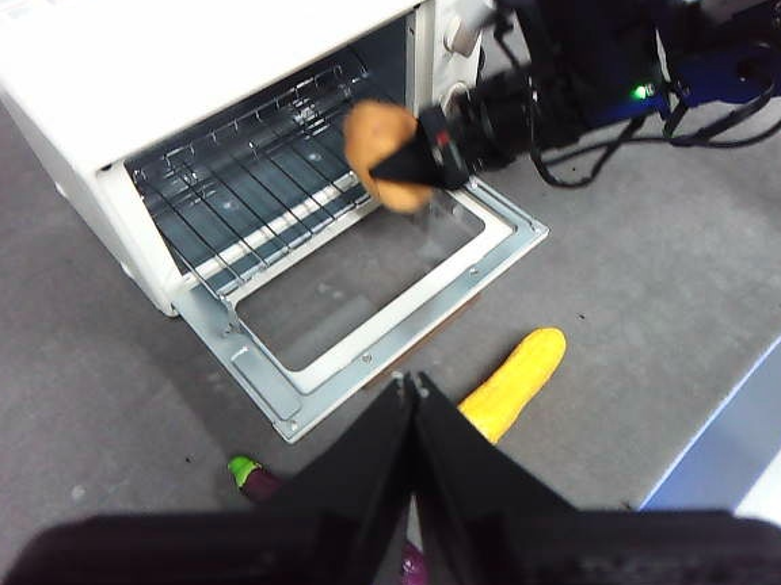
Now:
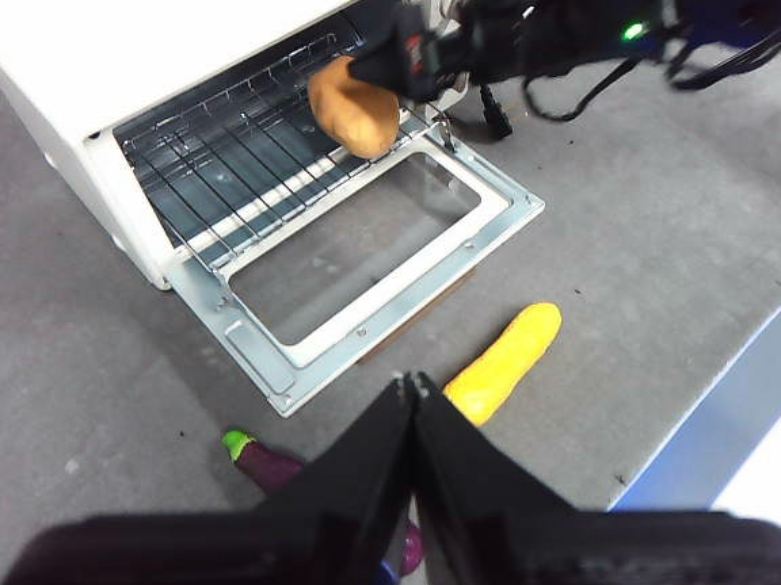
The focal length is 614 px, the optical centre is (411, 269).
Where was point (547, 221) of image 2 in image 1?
[551, 246]
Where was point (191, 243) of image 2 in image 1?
[199, 269]
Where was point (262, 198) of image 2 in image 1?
[269, 225]
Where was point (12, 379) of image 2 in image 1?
[20, 406]
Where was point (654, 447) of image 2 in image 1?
[661, 473]
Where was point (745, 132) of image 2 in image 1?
[745, 158]
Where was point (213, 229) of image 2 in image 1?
[220, 256]
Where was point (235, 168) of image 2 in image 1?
[242, 196]
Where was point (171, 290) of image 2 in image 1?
[178, 316]
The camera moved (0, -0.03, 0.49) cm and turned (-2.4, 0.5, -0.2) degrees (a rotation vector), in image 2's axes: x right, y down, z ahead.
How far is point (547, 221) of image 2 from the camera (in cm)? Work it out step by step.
Match in image 1: (551, 246)
Lens distortion: small
Without the rotation = (551, 246) rotated by (2.4, -0.5, 0.2) degrees = (546, 221)
Shift in x = 546 - 547 = -1 px, too small to triangulate
Depth by eye ≈ 59.6 cm
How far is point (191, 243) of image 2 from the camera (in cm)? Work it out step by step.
Match in image 1: (199, 269)
Lens distortion: small
Without the rotation = (199, 269) rotated by (2.4, -0.5, 0.2) degrees = (193, 242)
Shift in x = 193 - 191 = 2 px, too small to triangulate
Depth by eye ≈ 51.0 cm
